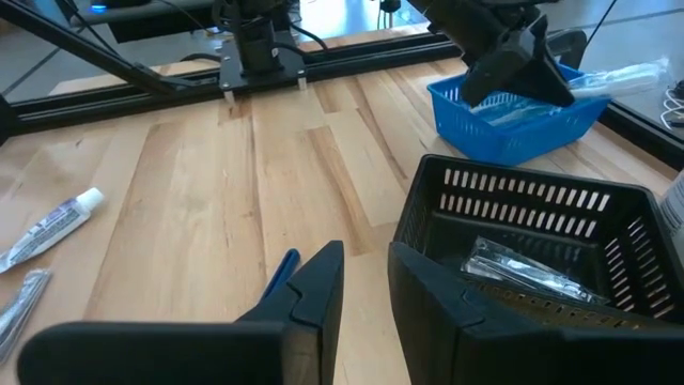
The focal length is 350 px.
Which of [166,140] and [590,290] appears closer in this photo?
[590,290]

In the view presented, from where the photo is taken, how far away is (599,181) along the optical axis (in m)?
0.245

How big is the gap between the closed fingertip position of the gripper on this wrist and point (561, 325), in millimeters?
165

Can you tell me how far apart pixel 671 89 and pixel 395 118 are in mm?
2493

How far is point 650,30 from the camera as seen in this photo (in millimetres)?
2647

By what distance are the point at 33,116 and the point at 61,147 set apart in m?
0.092

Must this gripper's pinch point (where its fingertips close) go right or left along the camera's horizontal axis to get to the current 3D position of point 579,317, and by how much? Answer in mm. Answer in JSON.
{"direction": "right", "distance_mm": 122}

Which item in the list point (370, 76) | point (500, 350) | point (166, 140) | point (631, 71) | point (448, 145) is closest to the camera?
point (500, 350)

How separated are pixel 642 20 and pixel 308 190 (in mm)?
3754

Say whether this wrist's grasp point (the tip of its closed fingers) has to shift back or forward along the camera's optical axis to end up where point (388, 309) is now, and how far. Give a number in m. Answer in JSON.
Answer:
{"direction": "forward", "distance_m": 0.134}

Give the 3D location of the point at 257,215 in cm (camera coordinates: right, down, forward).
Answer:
(-7.6, 1.9, 32.2)

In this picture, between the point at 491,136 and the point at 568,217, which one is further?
the point at 491,136

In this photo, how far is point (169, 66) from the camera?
0.609 metres

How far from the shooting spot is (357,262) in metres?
0.274

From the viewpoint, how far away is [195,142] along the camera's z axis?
16.70 inches

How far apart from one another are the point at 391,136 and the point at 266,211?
170 mm

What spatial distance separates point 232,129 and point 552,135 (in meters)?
0.358

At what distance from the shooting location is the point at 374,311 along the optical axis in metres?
0.242

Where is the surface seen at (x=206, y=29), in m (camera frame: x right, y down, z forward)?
(-0.282, -0.353, 0.735)

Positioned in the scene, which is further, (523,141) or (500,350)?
(523,141)

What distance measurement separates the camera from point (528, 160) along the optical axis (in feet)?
1.152

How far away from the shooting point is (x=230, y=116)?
1.535 ft

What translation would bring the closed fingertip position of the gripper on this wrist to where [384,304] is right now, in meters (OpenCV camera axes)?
(0.021, 0.059, 0.137)

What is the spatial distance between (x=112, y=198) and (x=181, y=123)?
0.147 metres

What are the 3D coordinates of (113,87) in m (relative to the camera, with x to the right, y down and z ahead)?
(-0.339, -0.162, 0.518)

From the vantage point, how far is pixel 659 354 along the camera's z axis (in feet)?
0.118

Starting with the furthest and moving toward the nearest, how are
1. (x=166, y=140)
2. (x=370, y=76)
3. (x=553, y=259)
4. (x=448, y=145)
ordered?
(x=370, y=76) → (x=166, y=140) → (x=448, y=145) → (x=553, y=259)
